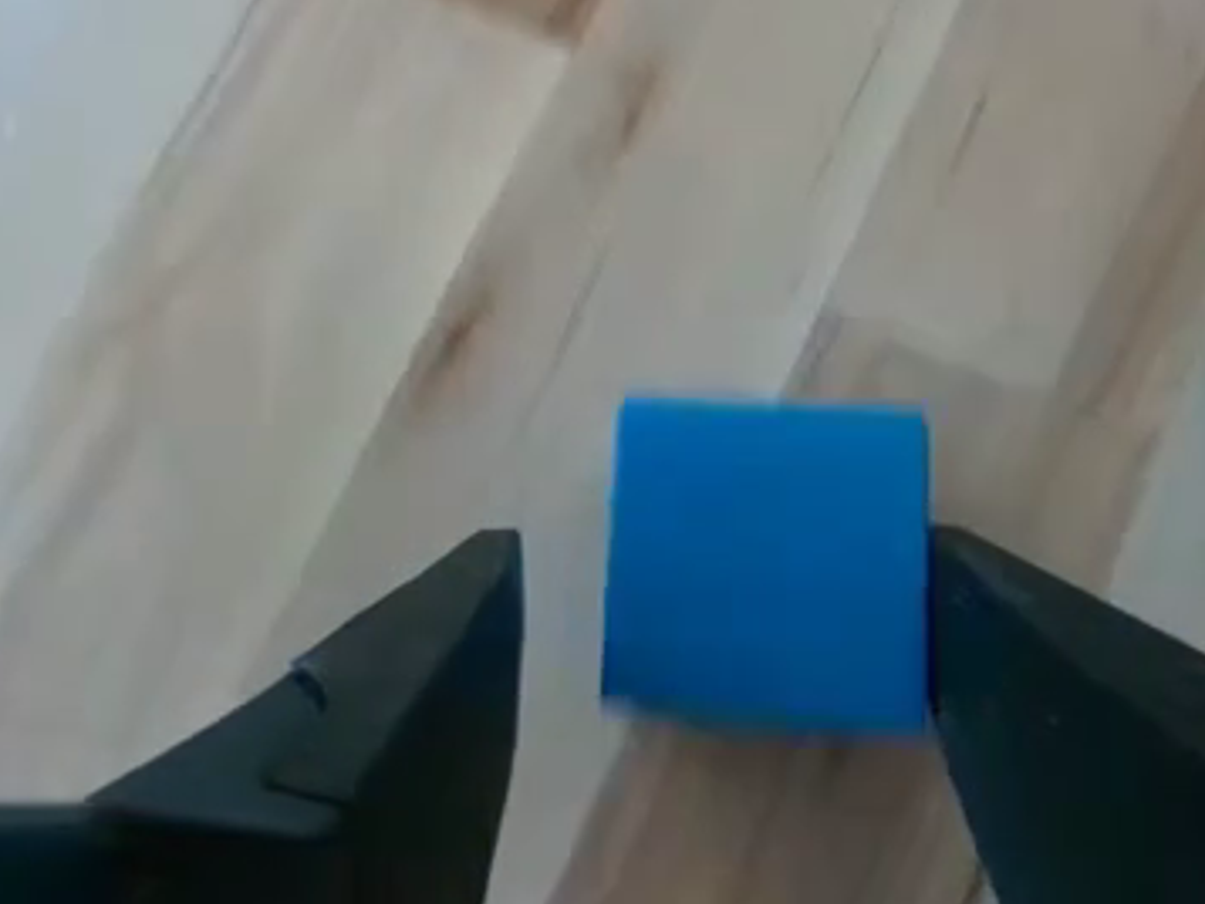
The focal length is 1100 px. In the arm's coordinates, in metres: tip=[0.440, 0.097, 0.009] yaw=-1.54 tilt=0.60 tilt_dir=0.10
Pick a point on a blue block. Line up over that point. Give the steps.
Blue block: at (764, 602)
Going straight down, the gripper lands at: (733, 585)
Offset right in the image ≈ 0.003 m
Offset up in the image ≈ -0.003 m
Image right, in the arm's axes = (cos(yaw), sin(yaw)) = (cos(-1.54), sin(-1.54)) = (0.031, -1.000)
Image up, in the arm's axes = (-sin(yaw), cos(yaw)) = (1.000, 0.031)
Move = offset right · image right + offset up · image up = 0.003 · (0.031, -1.000) + (-0.003) · (1.000, 0.031) = (-0.003, -0.003) m
New position = tip + move = (0.440, 0.097) + (-0.003, -0.003) = (0.437, 0.094) m
Distance to move = √((-0.003)² + (-0.003)²) = 0.004 m
Lined up already (within 0.02 m)? 0.004 < 0.02, so yes
